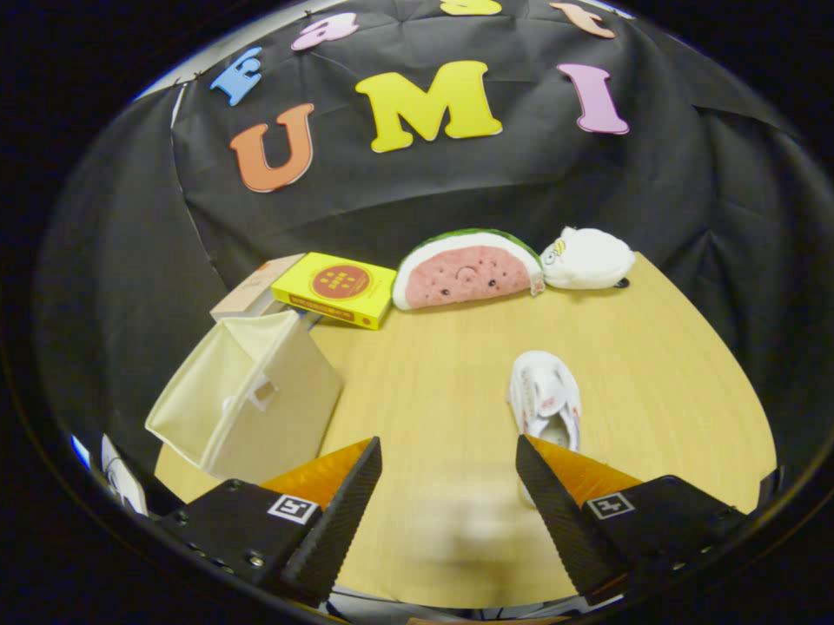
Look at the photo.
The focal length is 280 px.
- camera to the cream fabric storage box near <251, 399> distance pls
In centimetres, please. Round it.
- 24 centimetres.
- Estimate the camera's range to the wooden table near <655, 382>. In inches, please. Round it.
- 13 inches.
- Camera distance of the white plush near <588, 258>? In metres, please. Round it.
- 0.48 metres.
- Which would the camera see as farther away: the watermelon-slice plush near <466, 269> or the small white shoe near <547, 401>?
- The watermelon-slice plush.
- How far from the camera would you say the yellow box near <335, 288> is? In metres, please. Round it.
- 0.56 metres.
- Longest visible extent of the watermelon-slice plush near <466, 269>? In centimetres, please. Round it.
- 27 centimetres.
